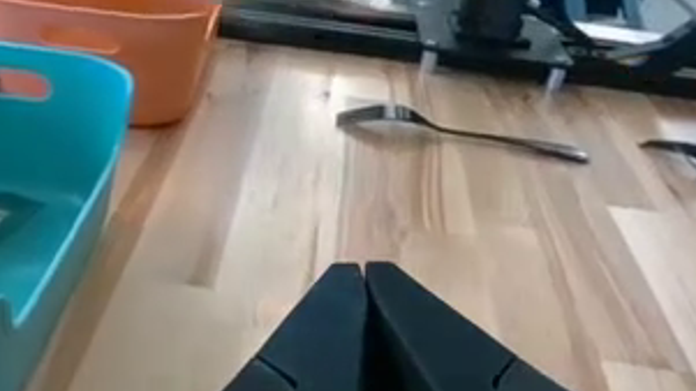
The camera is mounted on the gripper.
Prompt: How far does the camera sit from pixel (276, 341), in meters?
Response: Approximately 0.079 m

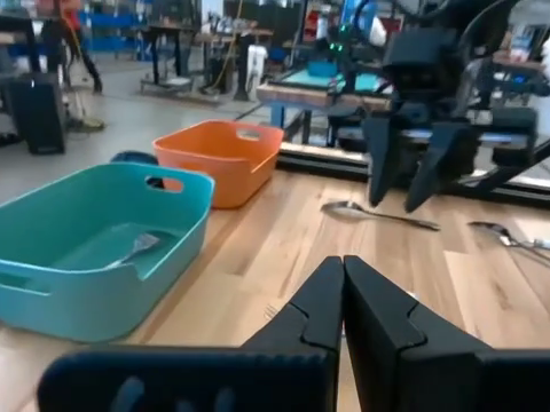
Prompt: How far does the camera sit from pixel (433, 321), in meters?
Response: Approximately 0.064 m

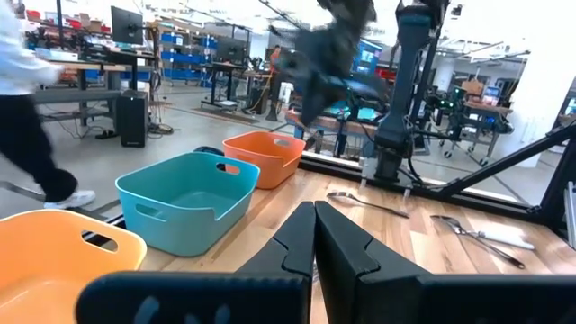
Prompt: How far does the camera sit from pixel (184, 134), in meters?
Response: Approximately 4.092 m

